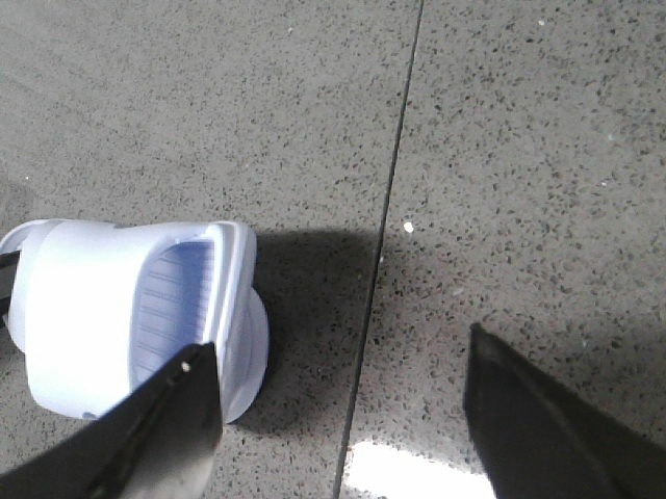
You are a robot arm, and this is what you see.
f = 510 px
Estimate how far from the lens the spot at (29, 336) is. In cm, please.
22.3 centimetres, roughly.
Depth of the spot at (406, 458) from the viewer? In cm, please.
21.4 centimetres.
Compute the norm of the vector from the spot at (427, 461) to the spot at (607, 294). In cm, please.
They're about 9.5 centimetres apart.
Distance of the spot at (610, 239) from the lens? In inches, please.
It's 7.7 inches away.
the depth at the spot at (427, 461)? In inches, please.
It's roughly 8.2 inches from the lens.
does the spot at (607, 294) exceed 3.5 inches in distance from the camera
yes
